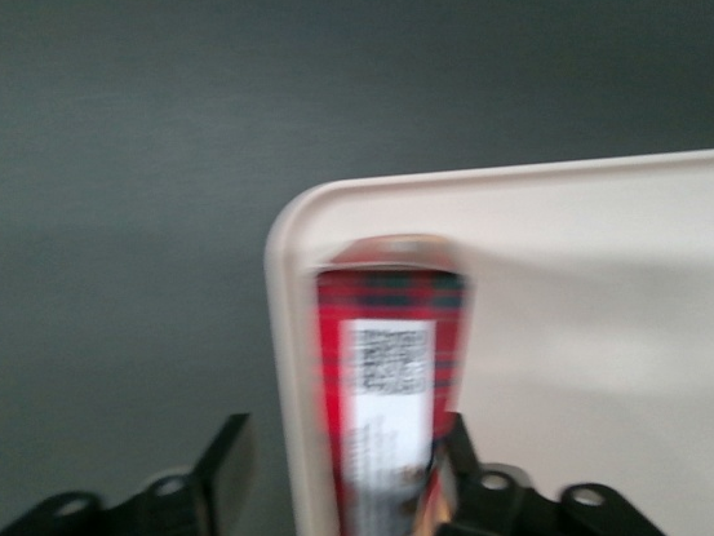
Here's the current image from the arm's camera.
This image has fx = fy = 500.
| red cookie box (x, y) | (387, 393) |
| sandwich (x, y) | not visible |
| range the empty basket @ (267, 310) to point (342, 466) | empty basket not visible |
